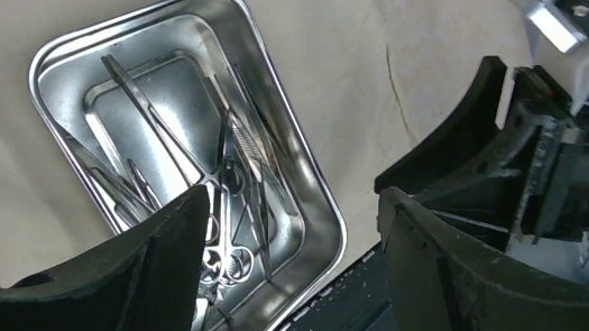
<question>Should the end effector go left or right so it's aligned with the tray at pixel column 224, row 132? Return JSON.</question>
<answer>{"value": "left"}</answer>
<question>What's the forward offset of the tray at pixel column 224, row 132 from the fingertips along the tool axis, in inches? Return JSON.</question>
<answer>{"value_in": 5.9}</answer>
